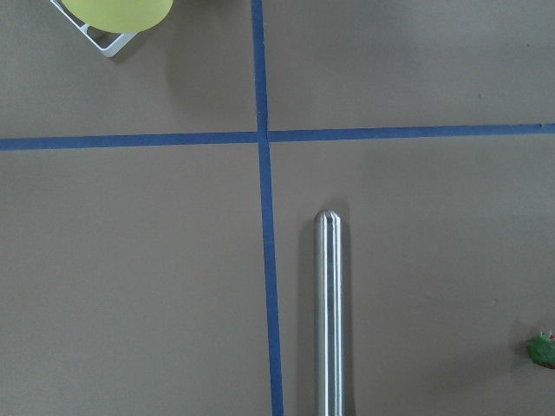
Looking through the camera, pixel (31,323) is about 328 millimeters away.
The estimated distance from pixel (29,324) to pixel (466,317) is 376 millimeters.
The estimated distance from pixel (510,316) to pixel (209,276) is 277 millimeters.
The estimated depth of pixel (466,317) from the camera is 367 millimeters.
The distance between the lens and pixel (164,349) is 338 millimeters.
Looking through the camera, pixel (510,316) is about 371 millimeters away.
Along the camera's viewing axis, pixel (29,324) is 328 millimeters out.
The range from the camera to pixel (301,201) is 355 millimeters.
